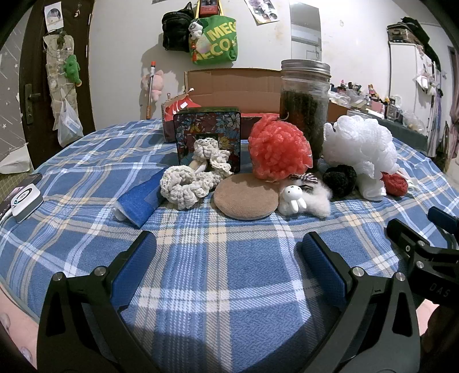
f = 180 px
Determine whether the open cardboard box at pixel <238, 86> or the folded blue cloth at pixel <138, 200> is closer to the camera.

The folded blue cloth

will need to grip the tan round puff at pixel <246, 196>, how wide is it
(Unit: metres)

~0.052 metres

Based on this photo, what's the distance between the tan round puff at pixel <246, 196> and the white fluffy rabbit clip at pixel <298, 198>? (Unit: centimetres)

~4.1 centimetres

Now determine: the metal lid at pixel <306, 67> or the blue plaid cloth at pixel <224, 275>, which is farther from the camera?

The metal lid

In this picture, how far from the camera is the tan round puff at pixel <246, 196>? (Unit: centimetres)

~13.9 centimetres

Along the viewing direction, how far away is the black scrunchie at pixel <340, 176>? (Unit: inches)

~5.4 inches

